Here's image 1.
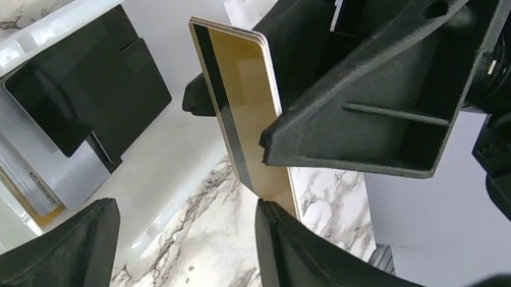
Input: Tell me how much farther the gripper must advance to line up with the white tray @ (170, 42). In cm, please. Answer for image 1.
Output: The fingertips would draw level with the white tray @ (170, 42) after a forward move of 17.4 cm.
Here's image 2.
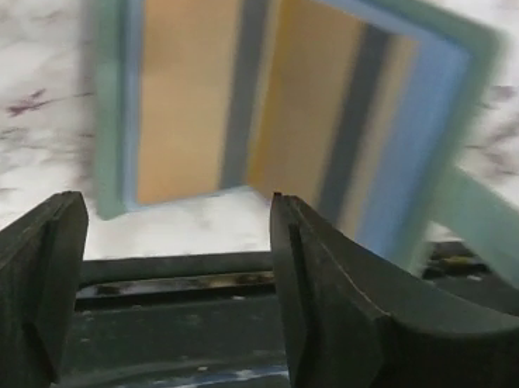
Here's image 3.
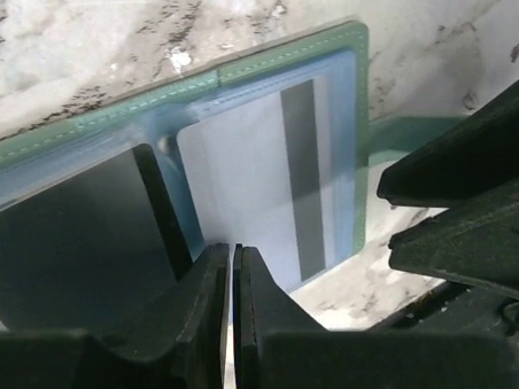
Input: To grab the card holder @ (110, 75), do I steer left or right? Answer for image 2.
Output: Relative to the end effector, the card holder @ (110, 75) falls on the left.
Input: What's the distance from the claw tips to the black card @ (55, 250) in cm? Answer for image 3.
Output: Measured at the fingertips, my distance to the black card @ (55, 250) is 5.5 cm.
